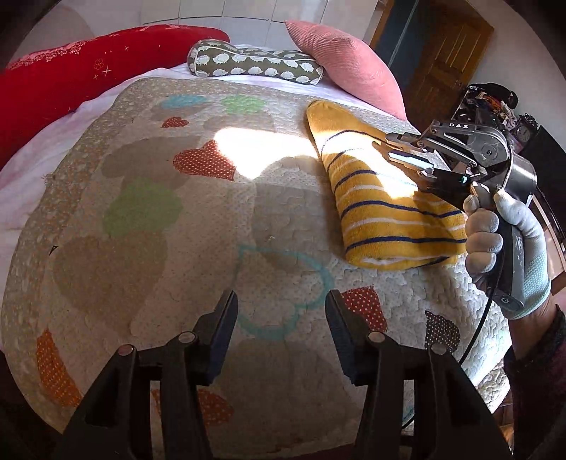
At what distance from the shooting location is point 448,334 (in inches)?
7.20

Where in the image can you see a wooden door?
[446, 60]

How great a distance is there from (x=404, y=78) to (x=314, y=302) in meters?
3.46

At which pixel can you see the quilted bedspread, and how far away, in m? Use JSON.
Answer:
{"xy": [177, 226], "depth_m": 0.196}

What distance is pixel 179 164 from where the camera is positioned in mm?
247

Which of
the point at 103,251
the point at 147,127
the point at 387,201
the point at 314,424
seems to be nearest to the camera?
the point at 314,424

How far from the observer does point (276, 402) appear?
0.13 meters

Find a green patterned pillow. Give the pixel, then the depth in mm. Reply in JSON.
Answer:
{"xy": [255, 64], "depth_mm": 466}

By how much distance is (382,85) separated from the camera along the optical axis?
484mm

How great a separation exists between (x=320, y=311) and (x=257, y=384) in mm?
80

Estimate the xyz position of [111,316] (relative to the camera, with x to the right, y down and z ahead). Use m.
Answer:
(-0.135, 0.062, 0.125)

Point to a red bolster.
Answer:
(88, 74)

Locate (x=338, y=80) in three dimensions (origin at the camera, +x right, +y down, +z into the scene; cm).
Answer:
(17.7, -49.5, 53.7)

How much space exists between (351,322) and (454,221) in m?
0.26

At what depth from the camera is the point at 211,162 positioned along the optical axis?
259 mm

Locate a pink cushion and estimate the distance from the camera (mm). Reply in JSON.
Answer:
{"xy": [343, 60], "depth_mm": 404}

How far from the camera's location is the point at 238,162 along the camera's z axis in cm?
26.8

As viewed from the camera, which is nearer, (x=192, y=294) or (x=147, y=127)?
(x=192, y=294)

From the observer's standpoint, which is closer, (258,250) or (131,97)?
(258,250)

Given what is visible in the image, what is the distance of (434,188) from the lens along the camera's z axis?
227 millimetres

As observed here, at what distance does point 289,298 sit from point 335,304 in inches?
3.29

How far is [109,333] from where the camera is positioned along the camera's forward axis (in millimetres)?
118
